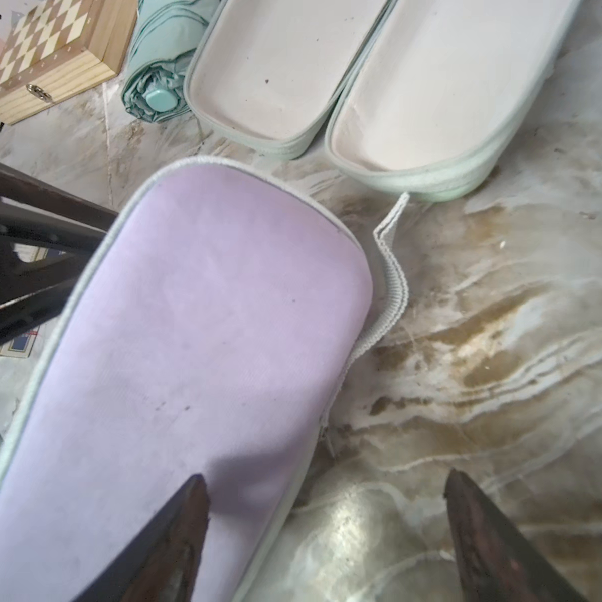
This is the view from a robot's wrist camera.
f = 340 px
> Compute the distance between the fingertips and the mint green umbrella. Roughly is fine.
around 27 cm
